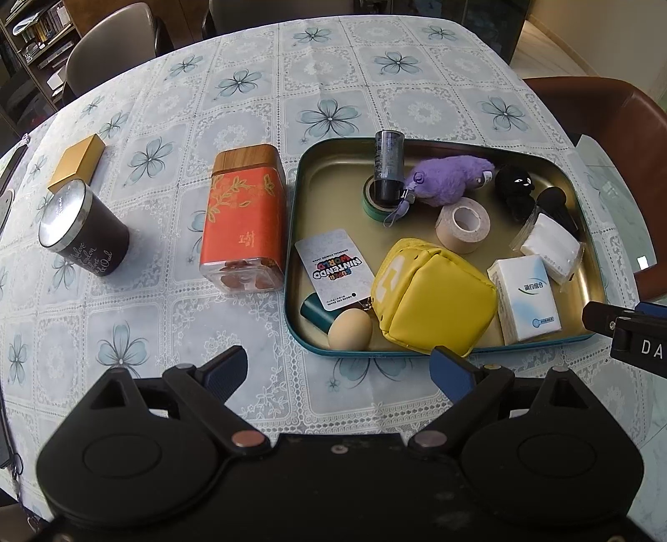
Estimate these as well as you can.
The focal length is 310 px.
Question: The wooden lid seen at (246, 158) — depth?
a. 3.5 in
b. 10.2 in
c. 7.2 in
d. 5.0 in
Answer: b

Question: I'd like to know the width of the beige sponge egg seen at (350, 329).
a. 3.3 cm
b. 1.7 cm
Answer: a

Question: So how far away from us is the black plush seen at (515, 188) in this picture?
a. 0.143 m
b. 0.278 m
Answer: b

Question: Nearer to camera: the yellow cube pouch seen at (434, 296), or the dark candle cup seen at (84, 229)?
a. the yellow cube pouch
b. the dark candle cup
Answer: a

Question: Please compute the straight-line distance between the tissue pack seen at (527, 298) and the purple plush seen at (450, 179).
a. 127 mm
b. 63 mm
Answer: a

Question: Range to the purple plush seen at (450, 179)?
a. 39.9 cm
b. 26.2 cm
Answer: b

